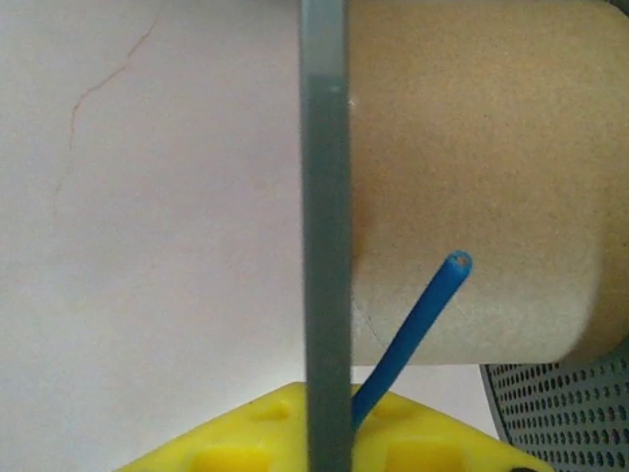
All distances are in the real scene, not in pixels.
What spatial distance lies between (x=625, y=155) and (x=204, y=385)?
0.831 feet

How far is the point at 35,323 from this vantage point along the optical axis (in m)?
0.30

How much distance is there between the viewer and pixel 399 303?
0.315ft

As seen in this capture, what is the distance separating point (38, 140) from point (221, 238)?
0.12 m

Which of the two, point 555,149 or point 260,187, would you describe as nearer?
point 555,149

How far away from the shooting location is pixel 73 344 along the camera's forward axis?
0.30 metres

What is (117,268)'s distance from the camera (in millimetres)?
301

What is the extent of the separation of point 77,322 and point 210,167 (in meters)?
0.12

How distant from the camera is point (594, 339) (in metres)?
0.10

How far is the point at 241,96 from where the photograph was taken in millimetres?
305

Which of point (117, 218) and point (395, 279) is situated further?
point (117, 218)

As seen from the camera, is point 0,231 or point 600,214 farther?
point 0,231

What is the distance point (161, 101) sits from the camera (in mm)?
307

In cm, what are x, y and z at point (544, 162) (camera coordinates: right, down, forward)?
(4.0, -1.3, 9.1)

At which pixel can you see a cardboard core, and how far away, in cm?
[497,179], 9.1 cm

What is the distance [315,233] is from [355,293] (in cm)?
5.2

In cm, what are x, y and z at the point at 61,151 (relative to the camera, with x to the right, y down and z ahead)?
(-14.8, -4.9, 30.8)

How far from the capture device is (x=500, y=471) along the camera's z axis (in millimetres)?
65
